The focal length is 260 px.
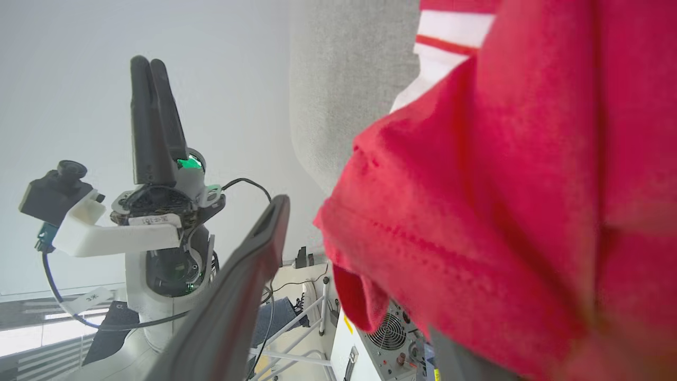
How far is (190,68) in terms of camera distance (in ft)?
1.891

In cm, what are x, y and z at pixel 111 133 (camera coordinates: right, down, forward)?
(-53.6, -12.7, 59.4)

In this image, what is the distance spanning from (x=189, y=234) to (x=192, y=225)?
0.014 meters

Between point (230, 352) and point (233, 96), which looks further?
point (233, 96)

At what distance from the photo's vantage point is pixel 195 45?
0.561 meters

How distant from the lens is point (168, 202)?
7.31 inches

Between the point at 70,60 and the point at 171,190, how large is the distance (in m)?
0.613

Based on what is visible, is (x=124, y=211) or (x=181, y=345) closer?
(x=181, y=345)

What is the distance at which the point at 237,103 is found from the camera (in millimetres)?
632

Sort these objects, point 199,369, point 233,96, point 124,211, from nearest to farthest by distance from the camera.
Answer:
point 199,369
point 124,211
point 233,96

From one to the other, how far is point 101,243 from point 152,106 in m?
0.099

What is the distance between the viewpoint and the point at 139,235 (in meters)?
0.171

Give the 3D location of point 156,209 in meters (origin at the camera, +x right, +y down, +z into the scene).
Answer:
(-0.129, 0.016, 0.181)

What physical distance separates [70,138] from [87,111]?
81 mm

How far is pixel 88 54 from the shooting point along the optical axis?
1.705 ft

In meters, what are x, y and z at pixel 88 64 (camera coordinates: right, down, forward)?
(-0.536, -0.263, 0.527)

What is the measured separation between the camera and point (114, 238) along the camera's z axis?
170mm

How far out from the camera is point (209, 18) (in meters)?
0.544

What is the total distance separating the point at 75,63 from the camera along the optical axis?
1.702 ft

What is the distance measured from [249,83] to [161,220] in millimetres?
525

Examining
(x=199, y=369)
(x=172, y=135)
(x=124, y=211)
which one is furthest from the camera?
(x=172, y=135)

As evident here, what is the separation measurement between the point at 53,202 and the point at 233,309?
0.215 meters
